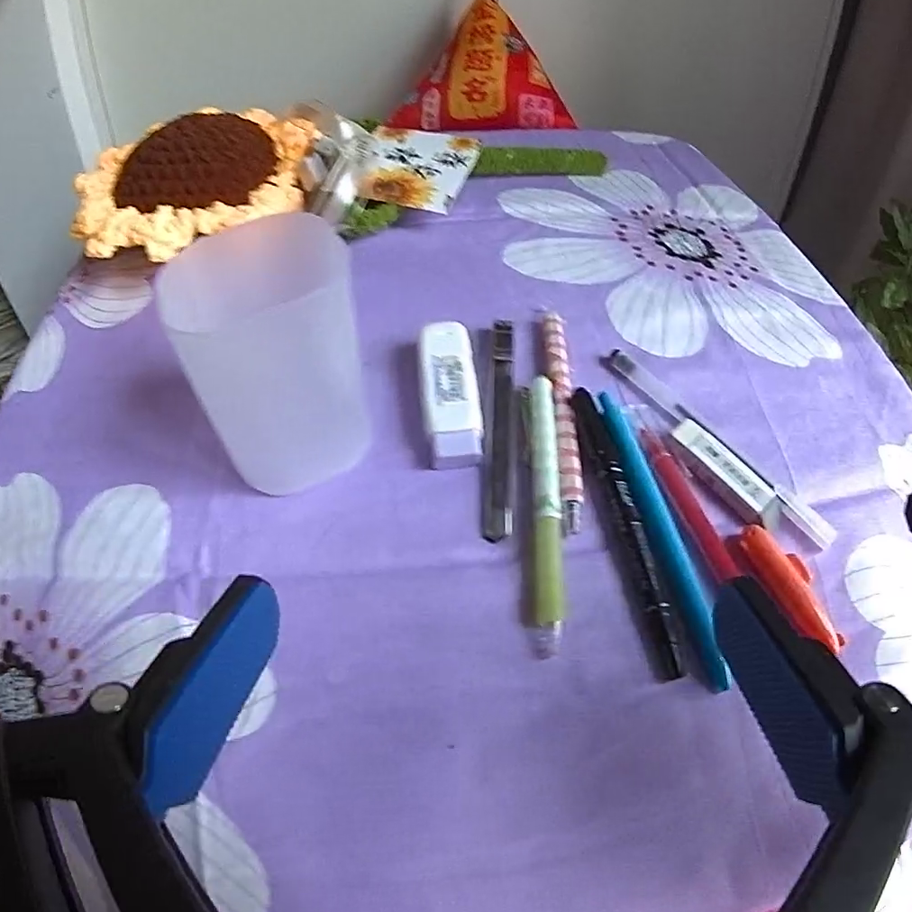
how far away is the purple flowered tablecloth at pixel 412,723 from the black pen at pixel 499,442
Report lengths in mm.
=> 124 millimetres
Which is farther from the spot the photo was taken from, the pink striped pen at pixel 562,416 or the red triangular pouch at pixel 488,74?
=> the red triangular pouch
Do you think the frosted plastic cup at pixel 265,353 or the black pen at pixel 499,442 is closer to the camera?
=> the frosted plastic cup
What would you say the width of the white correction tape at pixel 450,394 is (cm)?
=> 2.6 centimetres
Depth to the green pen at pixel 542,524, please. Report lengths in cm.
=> 21.3 centimetres
